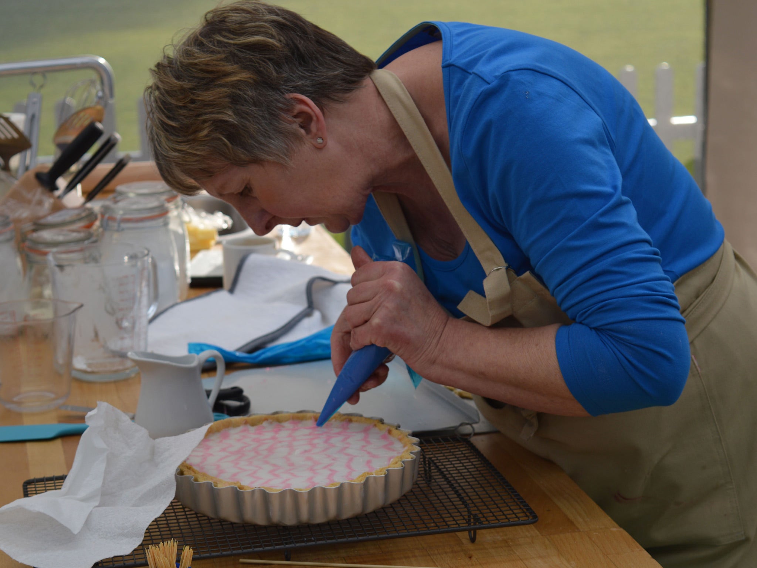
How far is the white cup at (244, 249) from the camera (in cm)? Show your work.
Edge pixels: (222, 281), (274, 240)
Physical size ≈ 10.2 cm
Apparent size = √((274 − 222)² + (281 − 240)²) = 66 px
Focal length ≈ 1750 px
Depth = focal length × physical size ÷ apparent size = 1750 × 10.2 ÷ 66 = 270.5 cm
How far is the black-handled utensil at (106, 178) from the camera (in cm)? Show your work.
Edge pixels: (129, 155), (83, 202)
Physical size ≈ 10.1 cm
Apparent size = √((129 − 83)² + (202 − 155)²) = 66 px
Depth = focal length × physical size ÷ apparent size = 1750 × 10.1 ÷ 66 = 267.8 cm
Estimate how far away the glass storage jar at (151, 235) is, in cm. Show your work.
Edge pixels: (134, 196), (158, 311)
Physical size ≈ 16.9 cm
Apparent size = √((158 − 134)² + (311 − 196)²) = 117 px
Depth = focal length × physical size ÷ apparent size = 1750 × 16.9 ÷ 117 = 252.8 cm
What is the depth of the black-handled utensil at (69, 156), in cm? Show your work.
Edge pixels: (41, 186), (102, 127)
Physical size ≈ 12.2 cm
Apparent size = √((102 − 41)² + (186 − 127)²) = 85 px
Depth = focal length × physical size ÷ apparent size = 1750 × 12.2 ÷ 85 = 251.2 cm
